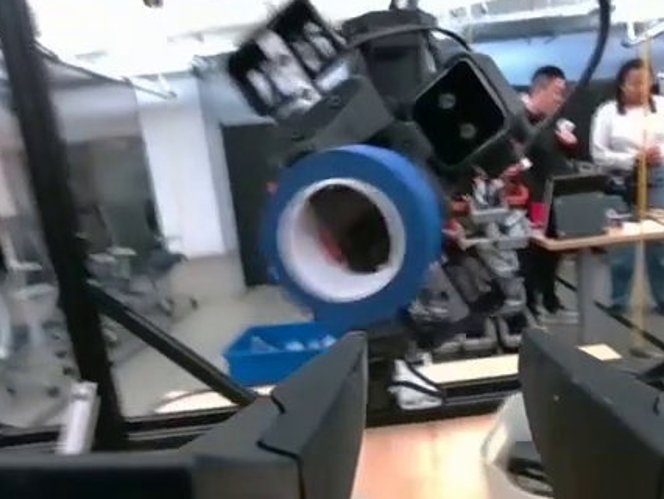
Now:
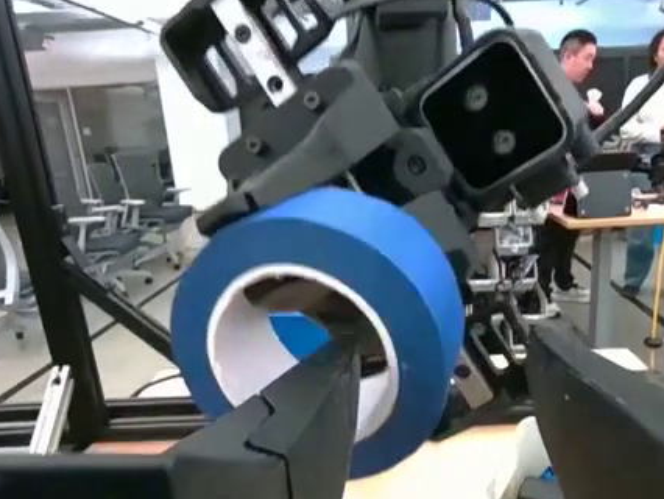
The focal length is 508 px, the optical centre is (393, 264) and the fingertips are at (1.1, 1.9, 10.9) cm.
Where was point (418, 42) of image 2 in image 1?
[401, 67]
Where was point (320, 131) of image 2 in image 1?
[340, 119]
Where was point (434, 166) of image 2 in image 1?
[419, 144]
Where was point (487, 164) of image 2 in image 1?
[458, 147]
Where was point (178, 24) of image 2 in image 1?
[236, 54]
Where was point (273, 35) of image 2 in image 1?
[303, 61]
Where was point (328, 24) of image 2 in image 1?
[340, 54]
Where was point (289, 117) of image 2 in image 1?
[317, 114]
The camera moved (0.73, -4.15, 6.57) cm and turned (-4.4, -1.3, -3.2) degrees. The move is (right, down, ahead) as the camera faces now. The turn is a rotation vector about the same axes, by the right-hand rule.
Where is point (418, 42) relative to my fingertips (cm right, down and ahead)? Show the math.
Same point in image 1: (401, 67)
Lens distortion: small, but there's too little parallax to triangulate reliably
Estimated depth ≈ 24.0 cm
Right of the camera = (x − centre x) × depth / focal length = (418 − 393) × 24.0 / 508 = 1.2 cm
Down from the camera = (y − centre y) × depth / focal length = (42 − 264) × 24.0 / 508 = -10.5 cm
From the fingertips = (right, down, depth) − fingertips = (1.2, -10.5, 24.0) − (1.1, 1.9, 10.9) = (0.1, -12.4, 13.1) cm
Is that point where the fingertips would close? no
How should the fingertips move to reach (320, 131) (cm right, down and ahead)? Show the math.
Same point in image 1: (340, 119)
Lens distortion: small
Corrected for the turn = (340, 119) rotated by (4.4, 1.3, 3.2) degrees = (360, 74)
Parallax in y = 74 − 131 = -57 px
Pixels from centre = 74 − 264 = -190 px
Depth = (focal length × move down − pixels from centre × move ahead) / parallax = (508 × (-4.15) − (-190) × 6.57) / (-57) = (-2108.2 − (-1248.3)) / (-57) = -859.9 / (-57) = 15.1 cm
Right of the camera = (x − centre x) × depth / focal length = (320 − 393) × 15.1 / 508 = -2.2 cm
Down from the camera = (y − centre y) × depth / focal length = (131 − 264) × 15.1 / 508 = -4.0 cm
From the fingertips = (right, down, depth) − fingertips = (-2.2, -4.0, 15.1) − (1.1, 1.9, 10.9) = (-3.3, -5.9, 4.2) cm
Is that point where the fingertips would close? no
